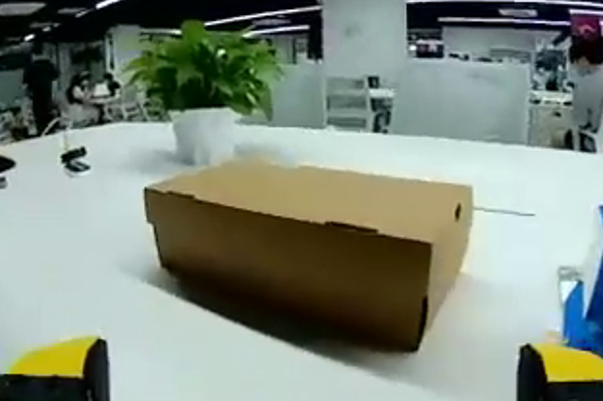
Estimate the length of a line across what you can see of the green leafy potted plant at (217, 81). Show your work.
Real span ≈ 27.8 cm
Endpoints: (169, 113), (271, 47)
Apparent span = √((271 - 169)² + (113 - 47)²) = 121 px
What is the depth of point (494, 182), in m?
0.711
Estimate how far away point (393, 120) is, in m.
1.331
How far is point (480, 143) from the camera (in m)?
1.082
